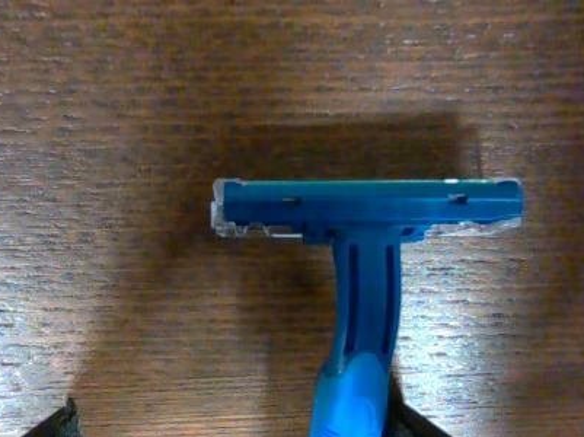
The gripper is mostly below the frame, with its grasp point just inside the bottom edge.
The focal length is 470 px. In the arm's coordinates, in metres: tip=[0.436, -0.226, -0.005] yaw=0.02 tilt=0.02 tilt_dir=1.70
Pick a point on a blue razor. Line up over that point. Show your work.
Blue razor: at (354, 335)
Going straight down, the gripper lands at: (232, 422)
Error right in the image ~ 0.018 m
Error up in the image ~ 0.033 m
Image right, in the arm's axes = (cos(yaw), sin(yaw)) = (cos(0.02), sin(0.02)) = (1.000, 0.020)
Image up, in the arm's axes = (-sin(yaw), cos(yaw)) = (-0.020, 1.000)
Move = error right * image right + error up * image up = 0.018 * (1.000, 0.020) + 0.033 * (-0.020, 1.000) = (0.017, 0.033) m
Goal = tip + move = (0.436, -0.226) + (0.017, 0.033) = (0.453, -0.193) m
Length of the move = sqrt(0.017**2 + 0.033**2) = 0.037 m
Lined up to begin with (within 0.02 m)? 0.037 >= 0.02, so no
